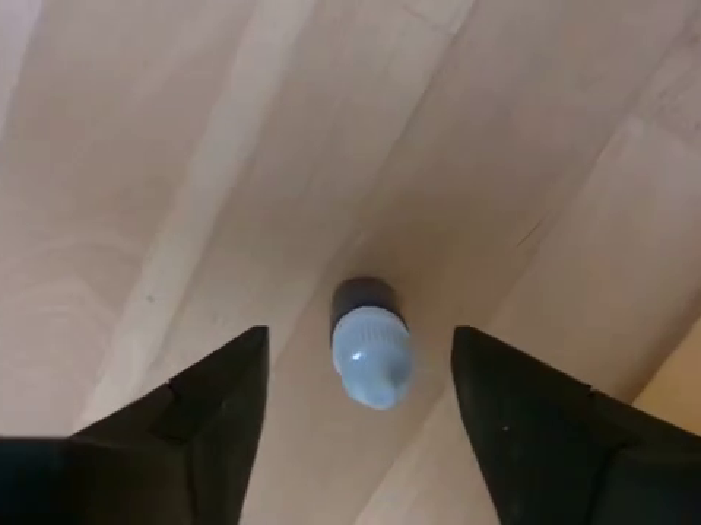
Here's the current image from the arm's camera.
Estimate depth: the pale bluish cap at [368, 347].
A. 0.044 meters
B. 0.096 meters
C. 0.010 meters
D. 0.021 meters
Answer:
B. 0.096 meters
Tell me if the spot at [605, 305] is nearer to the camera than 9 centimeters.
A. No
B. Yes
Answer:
A. No
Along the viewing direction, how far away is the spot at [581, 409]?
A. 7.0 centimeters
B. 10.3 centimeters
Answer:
A. 7.0 centimeters
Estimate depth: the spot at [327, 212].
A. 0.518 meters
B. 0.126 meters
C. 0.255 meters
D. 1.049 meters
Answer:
B. 0.126 meters
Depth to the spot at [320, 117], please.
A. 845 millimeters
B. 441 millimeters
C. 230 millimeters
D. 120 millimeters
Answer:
D. 120 millimeters
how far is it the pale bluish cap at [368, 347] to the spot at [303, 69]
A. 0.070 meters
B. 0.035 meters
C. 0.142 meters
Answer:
A. 0.070 meters
